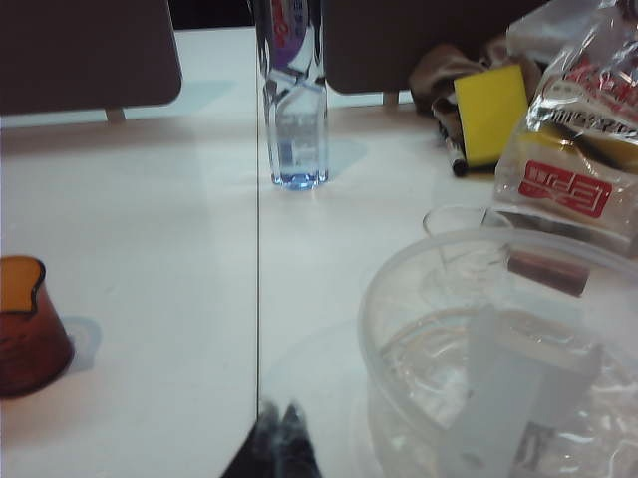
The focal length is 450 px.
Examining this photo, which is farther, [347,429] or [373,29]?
[373,29]

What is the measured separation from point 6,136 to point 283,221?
17.86 inches

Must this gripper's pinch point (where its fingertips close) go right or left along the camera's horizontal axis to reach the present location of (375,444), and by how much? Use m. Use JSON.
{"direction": "right", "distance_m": 0.035}

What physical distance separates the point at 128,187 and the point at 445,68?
401 millimetres

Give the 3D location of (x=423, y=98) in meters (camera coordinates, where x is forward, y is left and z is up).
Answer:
(0.610, -0.132, 0.187)

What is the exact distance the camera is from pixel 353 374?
27.0cm

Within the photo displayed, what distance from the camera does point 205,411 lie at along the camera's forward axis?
0.827ft

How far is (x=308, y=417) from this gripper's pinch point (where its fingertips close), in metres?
0.164

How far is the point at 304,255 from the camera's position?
372 mm

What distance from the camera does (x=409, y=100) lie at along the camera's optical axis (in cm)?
69.6

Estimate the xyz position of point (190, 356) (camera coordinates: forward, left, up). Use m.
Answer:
(0.286, 0.084, -0.075)

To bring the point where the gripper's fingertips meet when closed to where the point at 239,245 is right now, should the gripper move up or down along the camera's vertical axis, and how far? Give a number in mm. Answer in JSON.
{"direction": "up", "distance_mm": 30}

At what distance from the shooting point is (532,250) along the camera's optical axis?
0.283 m

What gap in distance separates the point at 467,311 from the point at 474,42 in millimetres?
478

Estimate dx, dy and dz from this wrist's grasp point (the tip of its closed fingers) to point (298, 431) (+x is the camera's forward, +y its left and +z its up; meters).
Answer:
(0.145, 0.005, -0.066)

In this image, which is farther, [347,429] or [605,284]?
[605,284]

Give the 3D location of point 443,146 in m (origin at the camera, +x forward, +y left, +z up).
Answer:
(0.549, -0.143, 0.110)

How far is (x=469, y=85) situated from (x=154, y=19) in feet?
1.287

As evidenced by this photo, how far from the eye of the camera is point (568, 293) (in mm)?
273

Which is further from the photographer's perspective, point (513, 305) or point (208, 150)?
point (208, 150)

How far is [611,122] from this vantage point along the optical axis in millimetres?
358

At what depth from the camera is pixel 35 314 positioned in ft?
0.808

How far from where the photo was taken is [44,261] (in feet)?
1.226

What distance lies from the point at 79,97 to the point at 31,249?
30.8cm

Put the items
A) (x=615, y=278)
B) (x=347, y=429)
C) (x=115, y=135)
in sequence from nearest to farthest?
1. (x=347, y=429)
2. (x=615, y=278)
3. (x=115, y=135)

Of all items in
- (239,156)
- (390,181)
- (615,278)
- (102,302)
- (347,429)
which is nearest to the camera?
(347,429)

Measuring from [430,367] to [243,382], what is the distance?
0.109 metres
